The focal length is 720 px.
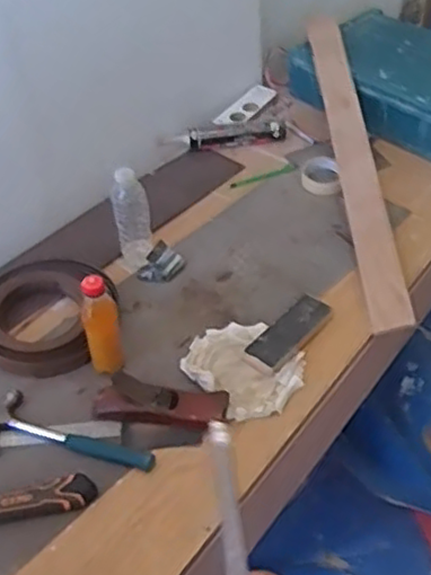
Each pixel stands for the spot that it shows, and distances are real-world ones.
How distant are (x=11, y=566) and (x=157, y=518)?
0.18 meters

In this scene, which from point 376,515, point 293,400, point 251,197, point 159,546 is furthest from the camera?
point 376,515

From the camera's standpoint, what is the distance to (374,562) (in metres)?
1.48

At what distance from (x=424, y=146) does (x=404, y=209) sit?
17.6 centimetres

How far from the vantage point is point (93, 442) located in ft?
3.36

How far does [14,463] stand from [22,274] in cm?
32.4

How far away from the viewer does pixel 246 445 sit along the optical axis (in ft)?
3.28

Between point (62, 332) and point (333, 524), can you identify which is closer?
point (62, 332)

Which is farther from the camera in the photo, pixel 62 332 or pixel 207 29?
pixel 207 29

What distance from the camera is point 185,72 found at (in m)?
1.52

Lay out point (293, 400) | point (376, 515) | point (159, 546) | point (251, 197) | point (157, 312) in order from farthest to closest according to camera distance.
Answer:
point (376, 515) → point (251, 197) → point (157, 312) → point (293, 400) → point (159, 546)

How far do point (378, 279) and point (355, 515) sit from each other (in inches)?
27.66

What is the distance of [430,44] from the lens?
5.243 feet

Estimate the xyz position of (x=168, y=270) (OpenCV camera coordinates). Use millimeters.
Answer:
(-79, -31, 1254)

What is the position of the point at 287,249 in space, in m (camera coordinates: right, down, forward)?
(0.130, -0.068, 1.284)

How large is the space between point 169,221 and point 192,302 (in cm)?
20.1

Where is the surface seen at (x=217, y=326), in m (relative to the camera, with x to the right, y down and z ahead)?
(0.004, 0.062, 1.159)

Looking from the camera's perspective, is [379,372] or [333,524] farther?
[333,524]

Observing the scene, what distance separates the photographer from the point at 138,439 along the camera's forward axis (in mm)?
1025

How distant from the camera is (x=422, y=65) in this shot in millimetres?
1524

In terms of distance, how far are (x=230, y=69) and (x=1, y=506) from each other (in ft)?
3.39

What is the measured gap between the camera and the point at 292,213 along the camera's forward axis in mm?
1365

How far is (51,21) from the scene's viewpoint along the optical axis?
1352 mm
